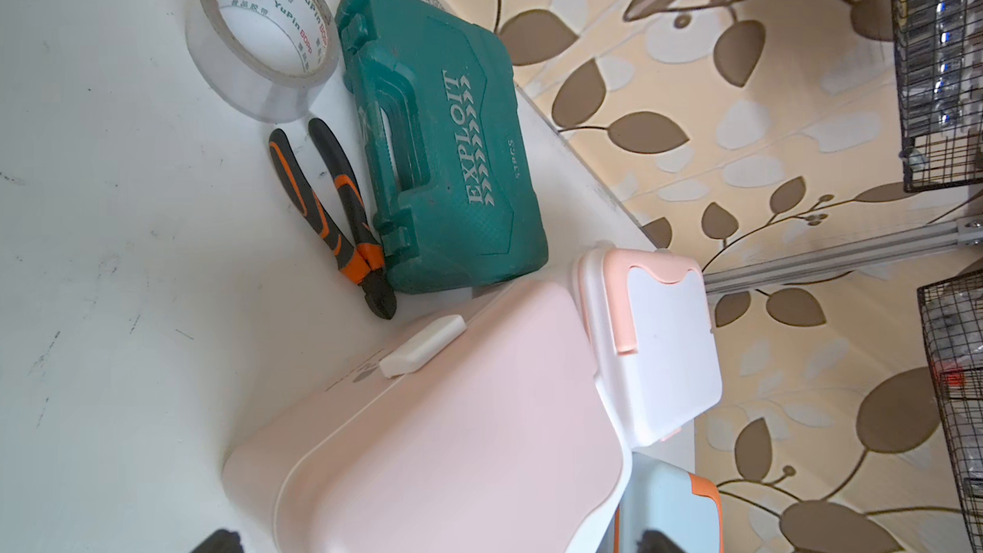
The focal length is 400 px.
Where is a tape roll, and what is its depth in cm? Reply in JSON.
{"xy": [260, 22], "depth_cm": 31.7}
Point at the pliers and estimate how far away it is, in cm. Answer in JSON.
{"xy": [360, 262], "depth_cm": 32.3}
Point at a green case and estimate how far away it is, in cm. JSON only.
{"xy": [459, 225], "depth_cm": 34.8}
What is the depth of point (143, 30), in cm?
26.4
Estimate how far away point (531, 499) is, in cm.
20.6
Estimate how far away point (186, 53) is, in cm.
27.9
